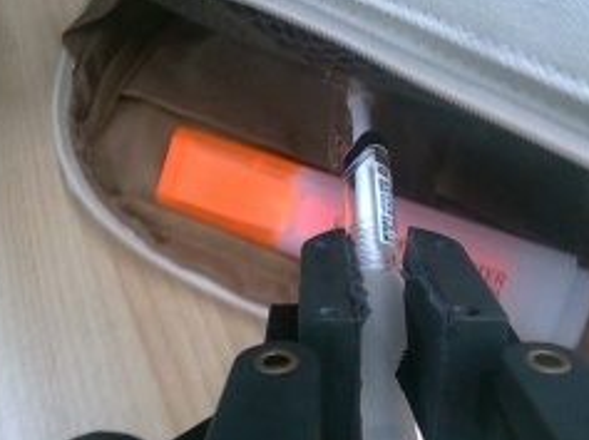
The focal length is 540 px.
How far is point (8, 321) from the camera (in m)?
0.157
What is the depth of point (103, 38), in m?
0.171
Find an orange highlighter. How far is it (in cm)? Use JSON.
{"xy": [274, 200], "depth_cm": 14.8}
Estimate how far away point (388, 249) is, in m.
0.097
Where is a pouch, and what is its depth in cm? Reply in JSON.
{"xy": [587, 73], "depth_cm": 9.3}
